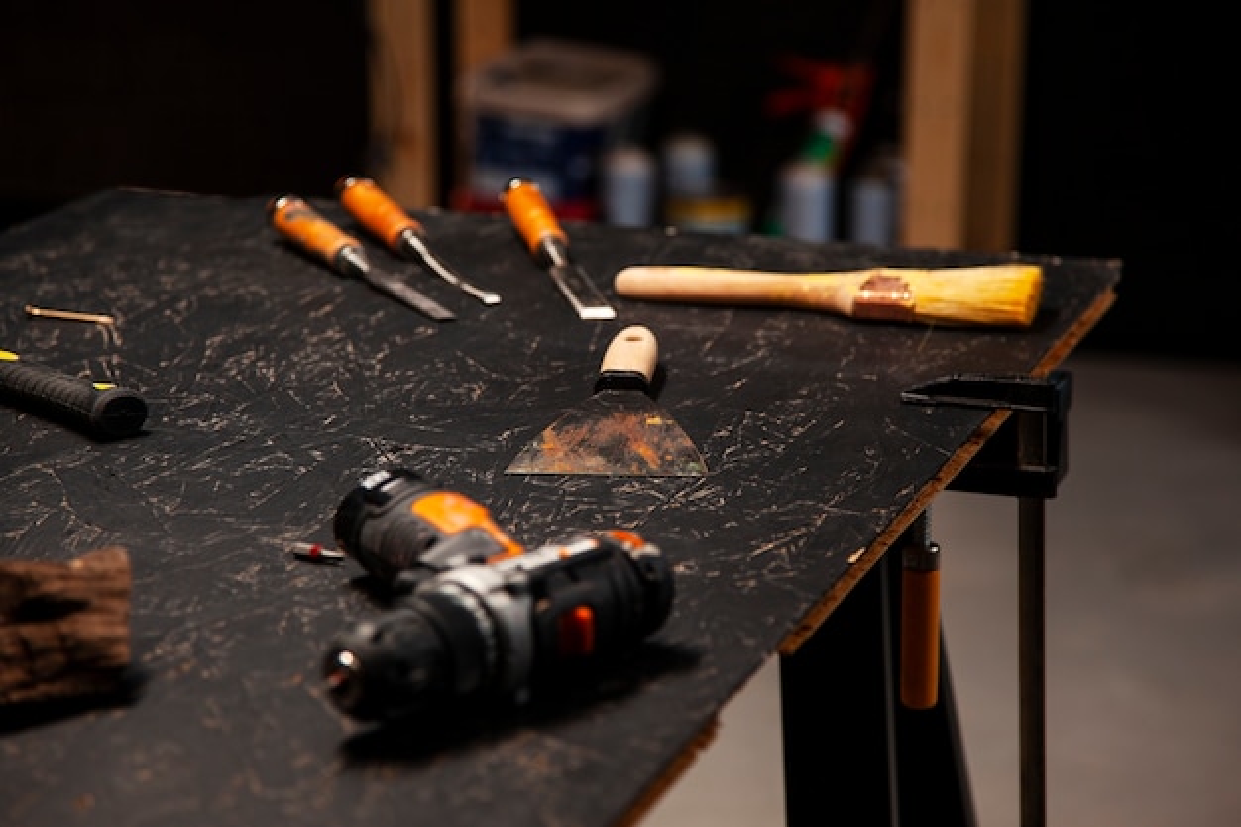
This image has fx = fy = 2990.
> Tell me how far into the scene the orange and black drill seen at 478,601 sits, measured from the camera.
1.42 metres
> Please estimate the real-world length of the paintbrush seen at 859,292, taking its longest visible dimension.
0.27 metres
> 0.05 metres of clearance, enough for the wood chisel with orange handle seen at 343,252?
Yep
